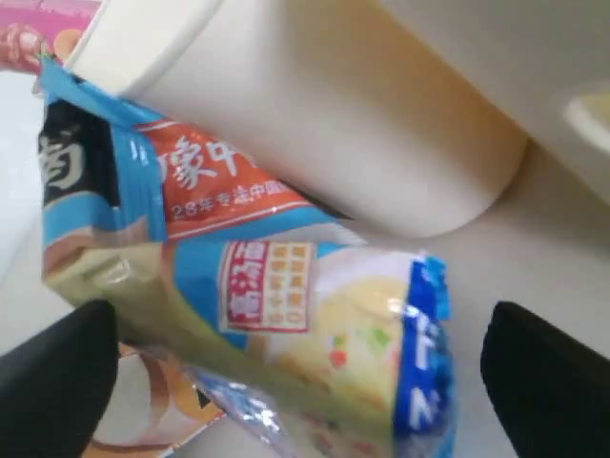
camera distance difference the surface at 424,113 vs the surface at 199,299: 7.0 cm
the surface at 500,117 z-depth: 18.6 cm
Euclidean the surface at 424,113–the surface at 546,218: 6.2 cm
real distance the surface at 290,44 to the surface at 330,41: 1.2 cm
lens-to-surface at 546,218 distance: 17.5 cm
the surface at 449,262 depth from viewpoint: 19.8 cm
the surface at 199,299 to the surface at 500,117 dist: 14.6 cm
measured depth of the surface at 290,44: 12.5 cm
